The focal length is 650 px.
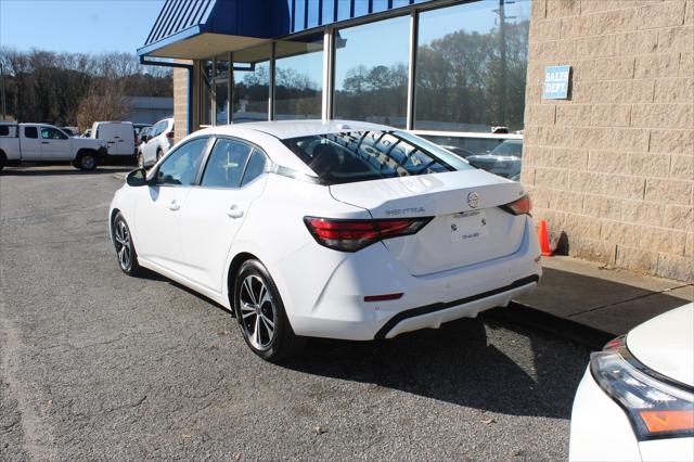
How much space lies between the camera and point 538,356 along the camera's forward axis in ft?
14.9

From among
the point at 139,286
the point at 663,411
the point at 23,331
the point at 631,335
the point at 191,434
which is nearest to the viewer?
the point at 663,411

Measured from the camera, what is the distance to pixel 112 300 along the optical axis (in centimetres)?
598

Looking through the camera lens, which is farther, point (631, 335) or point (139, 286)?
point (139, 286)

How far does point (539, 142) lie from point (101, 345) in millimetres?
4960

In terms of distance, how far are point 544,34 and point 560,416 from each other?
15.5ft

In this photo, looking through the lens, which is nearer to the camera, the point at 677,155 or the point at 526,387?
the point at 526,387

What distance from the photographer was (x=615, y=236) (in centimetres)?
650

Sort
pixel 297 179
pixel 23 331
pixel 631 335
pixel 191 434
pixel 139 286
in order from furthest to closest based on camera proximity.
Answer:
pixel 139 286
pixel 23 331
pixel 297 179
pixel 191 434
pixel 631 335

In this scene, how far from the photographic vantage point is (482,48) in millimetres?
8109

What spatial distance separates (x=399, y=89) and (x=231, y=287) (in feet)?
18.3

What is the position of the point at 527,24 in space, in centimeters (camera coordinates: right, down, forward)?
(208, -238, 752)

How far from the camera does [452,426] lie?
11.6 feet

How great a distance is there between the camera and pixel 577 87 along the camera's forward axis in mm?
6766

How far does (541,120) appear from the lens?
7.17 meters

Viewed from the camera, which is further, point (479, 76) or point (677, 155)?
point (479, 76)

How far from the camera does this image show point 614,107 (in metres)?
6.43

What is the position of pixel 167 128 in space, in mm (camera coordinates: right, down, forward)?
(-6238, -3562, 22688)

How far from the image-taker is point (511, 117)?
783cm

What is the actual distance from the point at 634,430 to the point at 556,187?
536 centimetres

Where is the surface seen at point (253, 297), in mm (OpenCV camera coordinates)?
(-644, 458, 4484)

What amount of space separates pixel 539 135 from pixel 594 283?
202 cm

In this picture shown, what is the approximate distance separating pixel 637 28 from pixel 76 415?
18.8 ft
